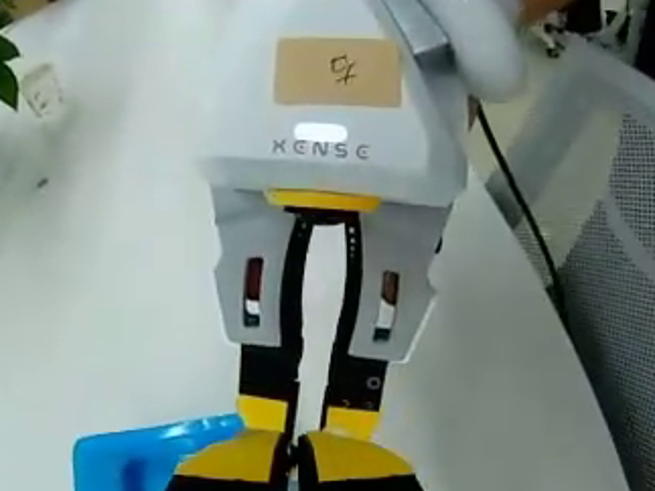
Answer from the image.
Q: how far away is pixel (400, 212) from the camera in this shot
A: 148 mm
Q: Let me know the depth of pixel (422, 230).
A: 149 mm
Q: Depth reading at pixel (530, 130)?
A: 325 mm
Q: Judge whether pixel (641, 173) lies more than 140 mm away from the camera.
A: Yes
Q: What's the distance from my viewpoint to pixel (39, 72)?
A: 503 mm
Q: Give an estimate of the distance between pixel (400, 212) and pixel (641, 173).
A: 244 mm
